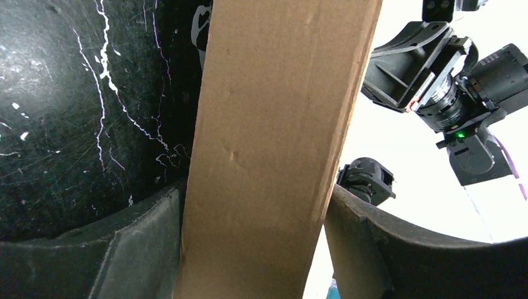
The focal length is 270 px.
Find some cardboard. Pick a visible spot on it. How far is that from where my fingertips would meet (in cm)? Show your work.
Where the fingertips would meet: pixel (254, 184), depth: about 14.9 cm
Cardboard: pixel (288, 46), depth: about 9.3 cm
Forward = object depth - fingertip depth = 9.3 - 14.9 = -5.6 cm
Right of the fingertips: about 1.3 cm
Down from the fingertips: about -5.4 cm
Distance = sqrt(forward^2 + right^2 + down^2) = sqrt((-5.6)^2 + 1.3^2 + (-5.4)^2) = 7.9 cm
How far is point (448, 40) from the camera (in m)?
0.289
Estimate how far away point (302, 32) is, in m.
0.091
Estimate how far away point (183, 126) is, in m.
0.148
